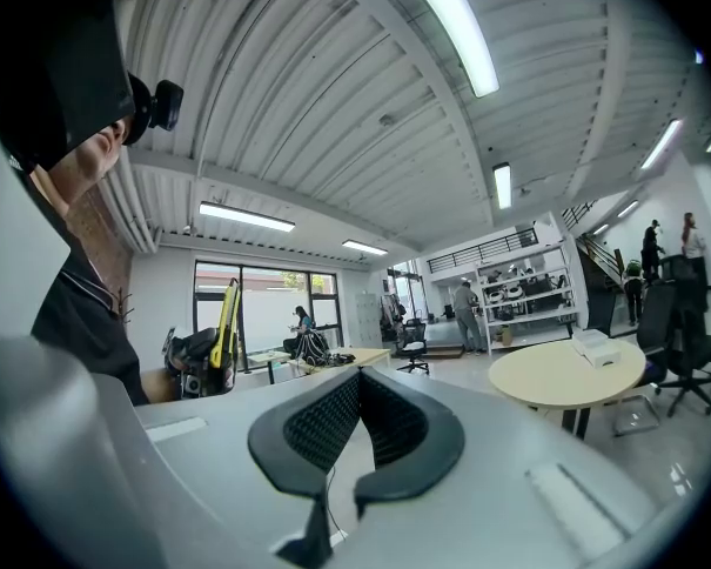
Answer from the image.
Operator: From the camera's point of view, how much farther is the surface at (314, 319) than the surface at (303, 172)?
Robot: 9.0ft
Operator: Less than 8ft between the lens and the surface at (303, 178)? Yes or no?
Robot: yes
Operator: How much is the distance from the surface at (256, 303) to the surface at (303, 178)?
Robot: 9.2ft
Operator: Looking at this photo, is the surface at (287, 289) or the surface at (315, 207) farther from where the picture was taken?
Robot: the surface at (287, 289)
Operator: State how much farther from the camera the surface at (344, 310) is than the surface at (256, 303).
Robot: 4.8ft
